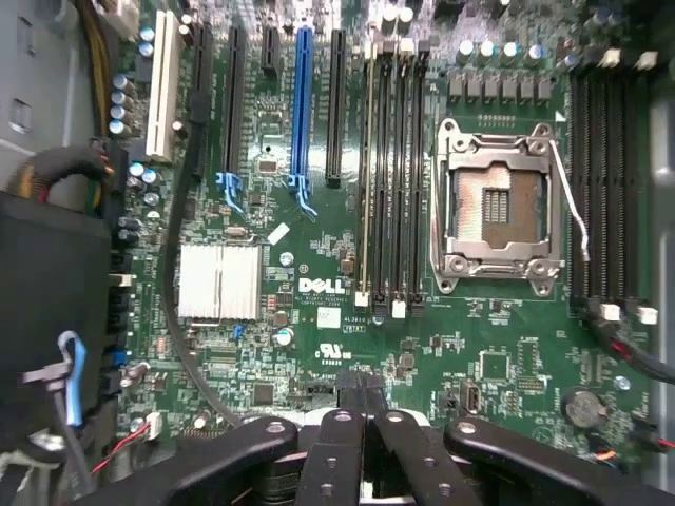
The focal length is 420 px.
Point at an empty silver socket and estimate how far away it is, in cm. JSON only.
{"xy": [496, 206], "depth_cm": 24.2}
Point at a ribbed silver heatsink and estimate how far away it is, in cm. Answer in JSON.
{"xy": [218, 283], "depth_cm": 23.5}
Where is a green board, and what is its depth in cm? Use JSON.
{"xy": [348, 305], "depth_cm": 24.1}
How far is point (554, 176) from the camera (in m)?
0.24
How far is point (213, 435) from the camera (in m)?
0.23
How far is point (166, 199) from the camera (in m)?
0.25
